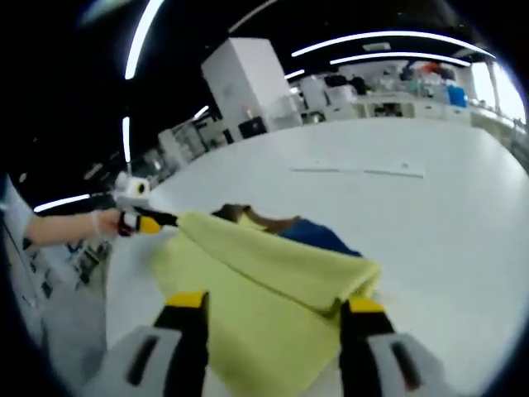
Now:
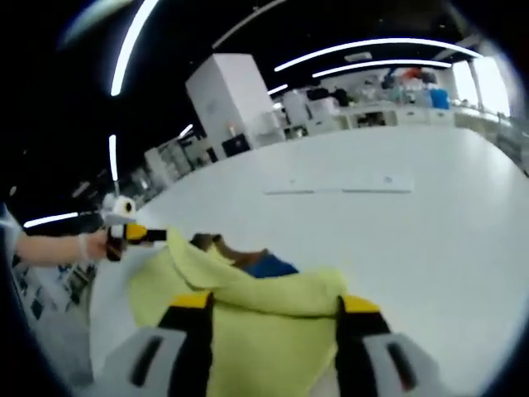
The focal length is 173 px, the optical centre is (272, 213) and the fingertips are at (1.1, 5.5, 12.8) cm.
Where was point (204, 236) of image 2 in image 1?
[233, 206]
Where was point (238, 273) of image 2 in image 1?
[271, 240]
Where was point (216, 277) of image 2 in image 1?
[245, 248]
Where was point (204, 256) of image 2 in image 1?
[232, 228]
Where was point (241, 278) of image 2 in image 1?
[272, 248]
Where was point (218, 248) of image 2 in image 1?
[249, 217]
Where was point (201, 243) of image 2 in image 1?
[230, 213]
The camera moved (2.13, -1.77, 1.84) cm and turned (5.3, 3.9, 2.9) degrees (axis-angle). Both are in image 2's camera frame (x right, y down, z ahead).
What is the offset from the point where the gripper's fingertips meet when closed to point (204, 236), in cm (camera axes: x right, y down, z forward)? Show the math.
Match in image 1: (233, 206)
Lens distortion: too large to triangulate
Depth ≈ 29.5 cm
Right of the camera ≈ -12.3 cm
Down from the camera ≈ 4.1 cm
Offset = (right, down, depth) - fingertips = (-12.3, 4.1, 29.5) - (1.1, 5.5, 12.8) = (-13.4, -1.4, 16.7) cm
Is that point where the fingertips would close? no
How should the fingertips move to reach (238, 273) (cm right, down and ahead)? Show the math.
Match in image 1: (271, 240)
Lens distortion: too large to triangulate
Depth ≈ 18.0 cm
Right of the camera ≈ -3.7 cm
Down from the camera ≈ 6.6 cm
Offset = (right, down, depth) - fingertips = (-3.7, 6.6, 18.0) - (1.1, 5.5, 12.8) = (-4.8, 1.1, 5.2) cm
Is that point where the fingertips would close? no
